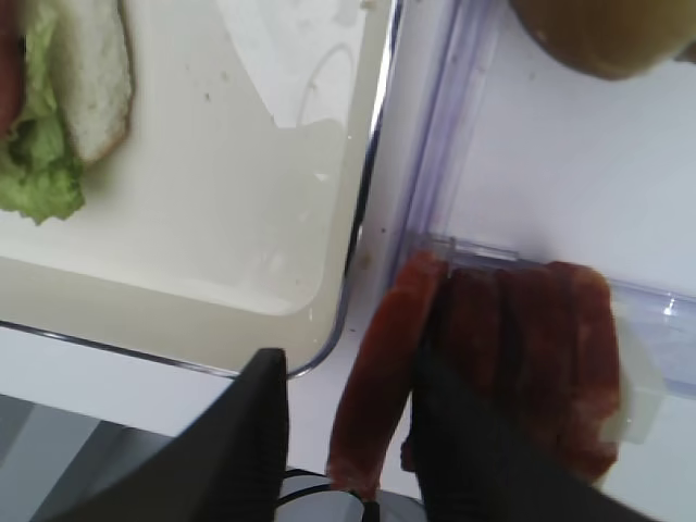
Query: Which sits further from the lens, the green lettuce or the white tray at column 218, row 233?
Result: the white tray
